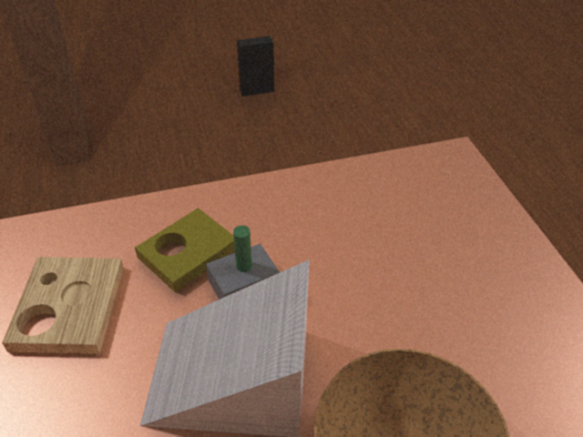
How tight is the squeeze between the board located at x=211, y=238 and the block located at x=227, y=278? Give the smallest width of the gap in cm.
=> About 1 cm
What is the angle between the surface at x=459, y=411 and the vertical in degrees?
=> About 40 deg
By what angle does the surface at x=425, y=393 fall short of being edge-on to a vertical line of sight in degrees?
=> About 42 deg
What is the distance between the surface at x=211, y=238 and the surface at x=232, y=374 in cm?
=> About 20 cm
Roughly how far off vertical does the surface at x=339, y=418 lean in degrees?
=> About 40 deg
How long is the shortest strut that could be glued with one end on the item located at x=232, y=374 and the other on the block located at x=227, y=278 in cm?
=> About 2 cm
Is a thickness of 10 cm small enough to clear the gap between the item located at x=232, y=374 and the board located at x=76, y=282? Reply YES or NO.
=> NO
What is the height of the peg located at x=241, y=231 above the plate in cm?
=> About 5 cm
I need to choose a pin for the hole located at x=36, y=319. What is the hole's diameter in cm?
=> About 4 cm
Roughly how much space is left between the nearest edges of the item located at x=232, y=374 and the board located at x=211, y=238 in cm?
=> About 4 cm
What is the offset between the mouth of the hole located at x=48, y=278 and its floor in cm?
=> About 1 cm
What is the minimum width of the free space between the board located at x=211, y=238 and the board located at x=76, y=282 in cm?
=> About 2 cm
